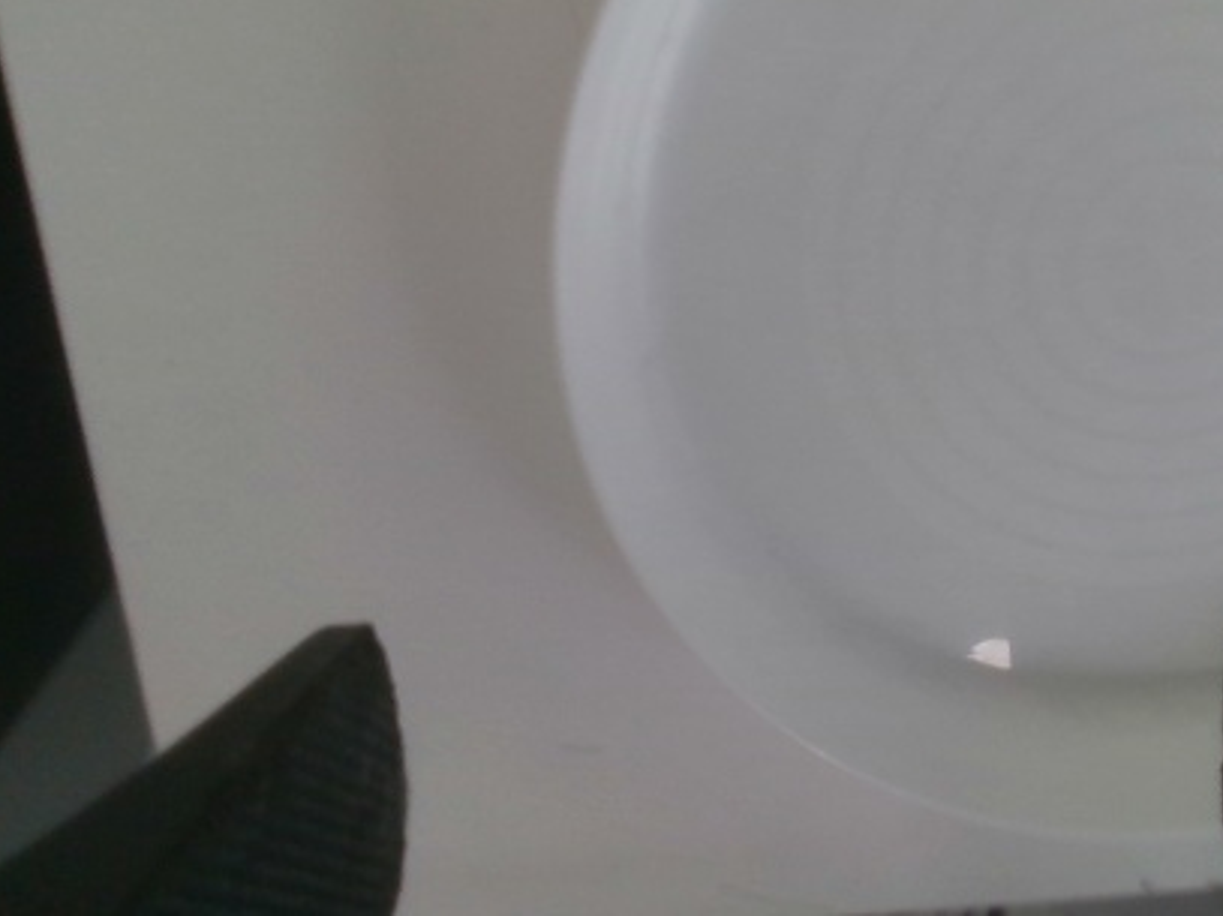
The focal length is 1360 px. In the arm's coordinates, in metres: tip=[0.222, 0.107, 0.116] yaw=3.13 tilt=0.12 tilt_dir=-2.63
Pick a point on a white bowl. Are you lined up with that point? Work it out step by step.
White bowl: pixel (1134, 313)
Where the gripper would land: (736, 384)
Offset right in the image ~ 0.063 m
Offset up in the image ~ 0.010 m
Image right, in the arm's axes = (cos(yaw), sin(yaw)) = (cos(3.13), sin(3.13)) = (-1.000, 0.012)
Image up, in the arm's axes = (-sin(yaw), cos(yaw)) = (-0.012, -1.000)
Move = offset right * image right + offset up * image up = 0.063 * (-1.000, 0.012) + 0.010 * (-0.012, -1.000) = (-0.063, -0.009) m
New position = tip + move = (0.222, 0.107) + (-0.063, -0.009) = (0.159, 0.098) m
Distance to move = sqrt((-0.063)**2 + (-0.009)**2) = 0.064 m
Lined up (within 0.02 m)? 0.064 >= 0.02, so no
